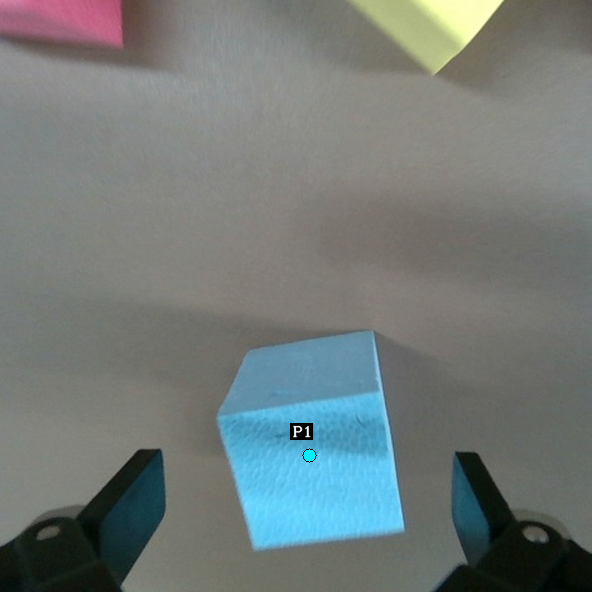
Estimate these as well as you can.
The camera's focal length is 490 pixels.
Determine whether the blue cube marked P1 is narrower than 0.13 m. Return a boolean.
True
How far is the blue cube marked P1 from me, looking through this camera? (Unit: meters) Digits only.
0.177
